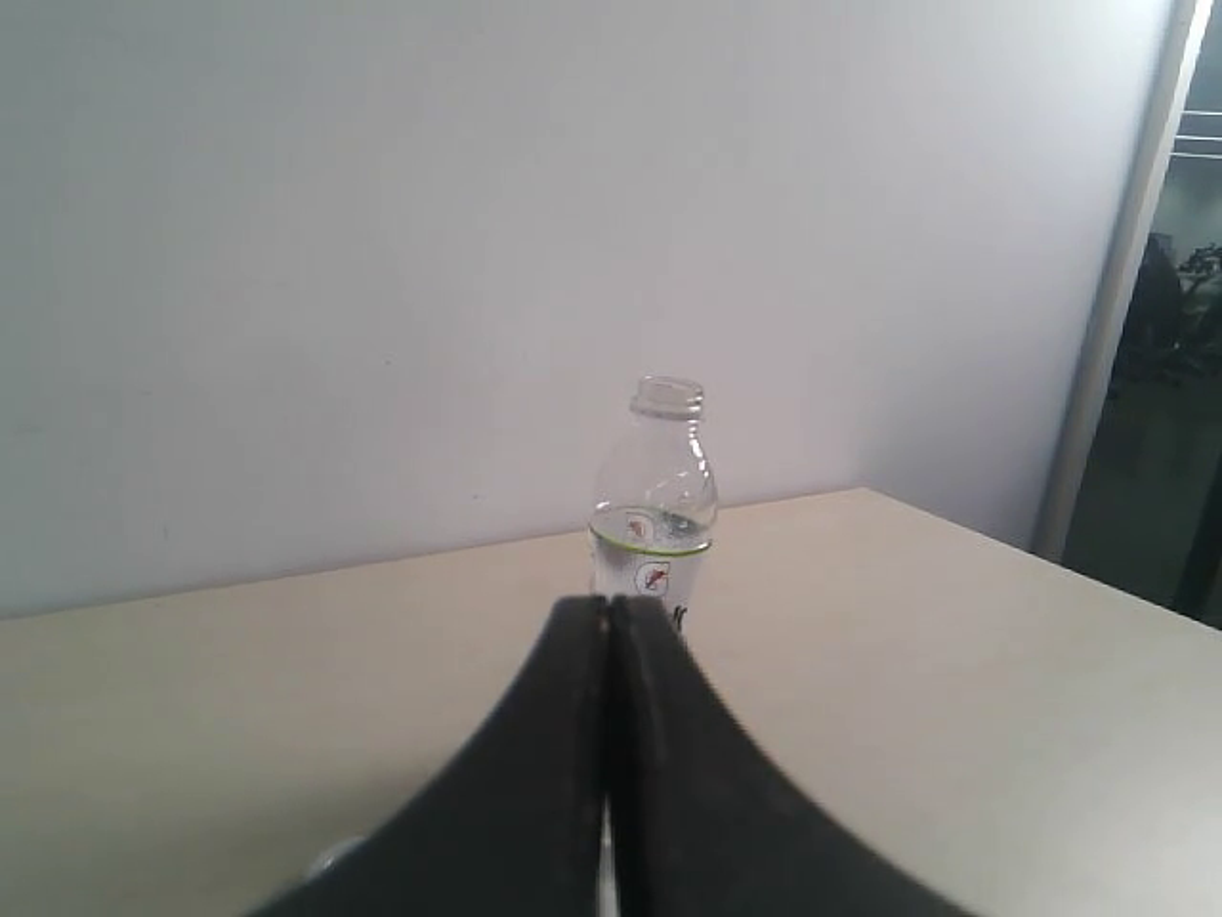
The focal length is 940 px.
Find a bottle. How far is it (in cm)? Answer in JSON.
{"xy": [655, 491], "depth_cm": 50.3}
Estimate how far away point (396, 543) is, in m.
0.764
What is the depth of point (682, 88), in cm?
77.1
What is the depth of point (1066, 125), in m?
1.098
